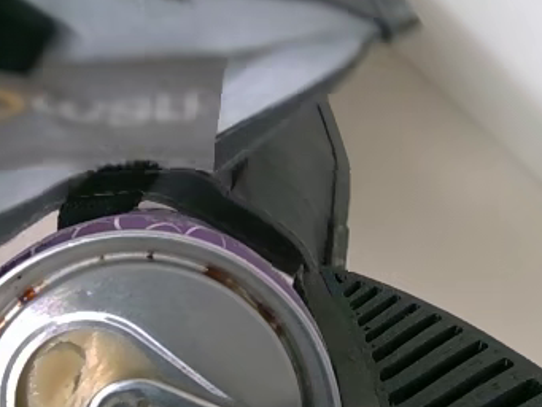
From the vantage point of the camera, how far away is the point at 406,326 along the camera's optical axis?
97 millimetres

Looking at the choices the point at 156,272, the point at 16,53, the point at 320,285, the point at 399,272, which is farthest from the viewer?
the point at 399,272

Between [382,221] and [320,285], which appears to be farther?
[382,221]

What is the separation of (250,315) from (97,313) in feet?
0.07

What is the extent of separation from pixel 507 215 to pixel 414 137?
89mm

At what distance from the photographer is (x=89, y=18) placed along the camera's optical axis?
9.25 inches

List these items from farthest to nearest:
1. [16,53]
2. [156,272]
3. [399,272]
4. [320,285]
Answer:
1. [399,272]
2. [16,53]
3. [320,285]
4. [156,272]

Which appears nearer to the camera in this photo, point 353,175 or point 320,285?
point 320,285

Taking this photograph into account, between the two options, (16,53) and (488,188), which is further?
(488,188)

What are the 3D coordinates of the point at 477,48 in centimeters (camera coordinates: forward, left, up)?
(46.5, -14.4, 10.8)

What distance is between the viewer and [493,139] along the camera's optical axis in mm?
501

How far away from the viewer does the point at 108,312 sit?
3.32 inches

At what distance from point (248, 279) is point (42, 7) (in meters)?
0.18

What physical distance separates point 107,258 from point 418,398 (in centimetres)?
4.6

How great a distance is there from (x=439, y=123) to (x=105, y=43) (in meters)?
0.33

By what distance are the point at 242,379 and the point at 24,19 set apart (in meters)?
0.17

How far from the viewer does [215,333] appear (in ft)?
0.28

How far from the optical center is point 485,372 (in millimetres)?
86

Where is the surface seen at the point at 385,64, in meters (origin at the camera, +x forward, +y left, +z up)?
(0.532, -0.092, 0.113)

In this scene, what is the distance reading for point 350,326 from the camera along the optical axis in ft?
0.32

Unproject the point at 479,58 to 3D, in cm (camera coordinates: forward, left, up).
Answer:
(46.9, -14.6, 10.2)

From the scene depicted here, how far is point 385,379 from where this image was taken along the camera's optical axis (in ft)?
0.29

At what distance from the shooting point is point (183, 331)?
85 mm
